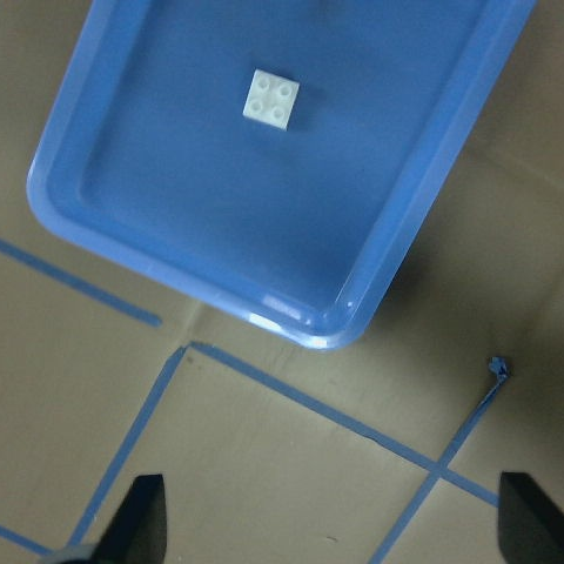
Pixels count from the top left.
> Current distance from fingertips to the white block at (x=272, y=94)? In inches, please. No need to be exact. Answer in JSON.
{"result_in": 11}
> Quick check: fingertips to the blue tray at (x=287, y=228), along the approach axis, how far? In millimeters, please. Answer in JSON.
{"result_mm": 267}
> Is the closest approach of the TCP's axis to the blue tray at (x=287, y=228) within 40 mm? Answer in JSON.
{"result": false}
